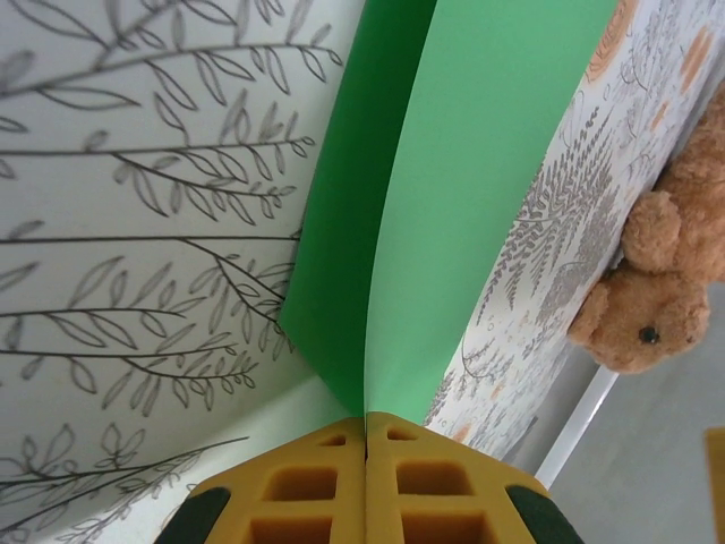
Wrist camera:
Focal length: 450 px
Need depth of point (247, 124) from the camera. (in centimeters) 6.1
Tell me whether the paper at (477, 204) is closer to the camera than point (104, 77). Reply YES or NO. NO
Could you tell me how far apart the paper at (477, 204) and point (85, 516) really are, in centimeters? 10.9
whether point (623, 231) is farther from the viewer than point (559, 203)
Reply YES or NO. YES
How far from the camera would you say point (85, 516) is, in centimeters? 7.2
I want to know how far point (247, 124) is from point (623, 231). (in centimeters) 43.2
